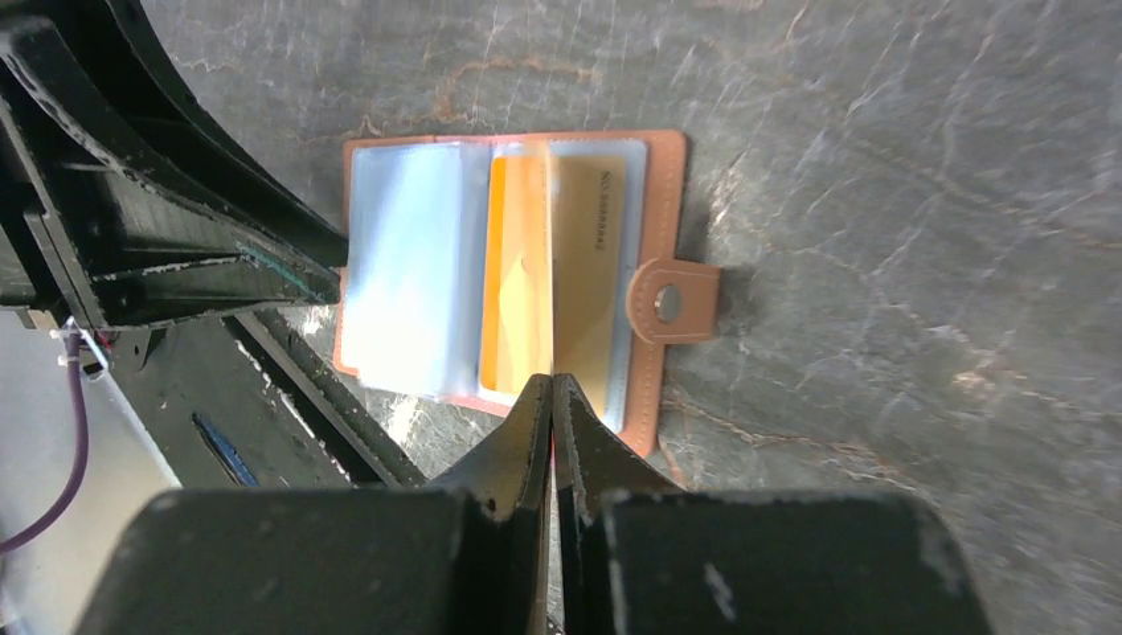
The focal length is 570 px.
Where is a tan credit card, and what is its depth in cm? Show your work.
Pixel: (590, 175)
Edge pixels: (555, 284), (615, 287)
Apparent size = sqrt((615 - 555)^2 + (287 - 284)^2) = 60 px
True size: about 2.1 cm
Depth = focal length * true size / apparent size = 570 * 2.1 / 60 = 19.9 cm
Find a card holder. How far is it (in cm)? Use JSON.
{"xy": [660, 296], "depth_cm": 16.7}
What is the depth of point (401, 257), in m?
0.230
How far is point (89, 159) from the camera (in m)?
0.176
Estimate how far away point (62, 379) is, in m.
0.449
